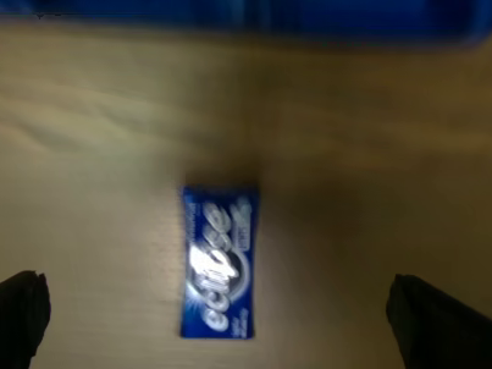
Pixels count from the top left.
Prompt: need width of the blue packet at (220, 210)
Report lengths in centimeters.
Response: It measures about 3.0 cm.

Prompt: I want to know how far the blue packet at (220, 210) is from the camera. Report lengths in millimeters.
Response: I'd say 178 mm.

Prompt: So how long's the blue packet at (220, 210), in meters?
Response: Probably 0.068 m.

